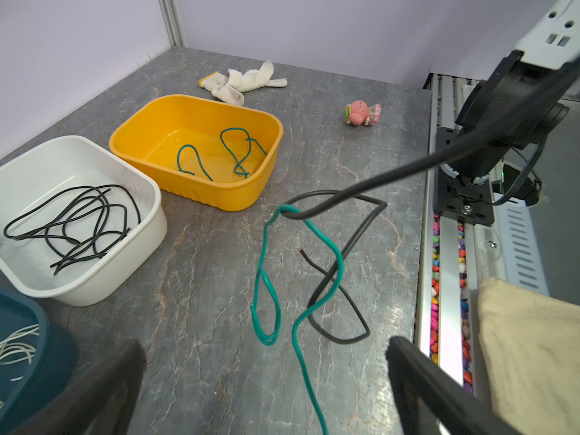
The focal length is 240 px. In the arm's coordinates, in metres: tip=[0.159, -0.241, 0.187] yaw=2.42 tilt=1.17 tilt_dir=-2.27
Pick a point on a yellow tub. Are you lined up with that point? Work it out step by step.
Yellow tub: pixel (193, 102)
Spot straight below the gripper: (267, 403)
Gap right in the picture ≈ -0.117 m
Gap up in the picture ≈ 0.393 m
Picture right, in the arm's axes = (cos(yaw), sin(yaw)) = (cos(2.42), sin(2.42)) = (-0.751, 0.661)
Picture up, in the arm's axes = (-sin(yaw), cos(yaw)) = (-0.661, -0.751)
Move = gap right · picture right + gap up · picture up = -0.117 · (-0.751, 0.661) + 0.393 · (-0.661, -0.751) = (-0.172, -0.372) m
Goal = tip + move = (0.159, -0.241) + (-0.172, -0.372) = (-0.013, -0.613) m
Length of the move = √((-0.172)² + (-0.372)²) = 0.410 m
Lined up (within 0.02 m)? 0.410 ≥ 0.02, so no
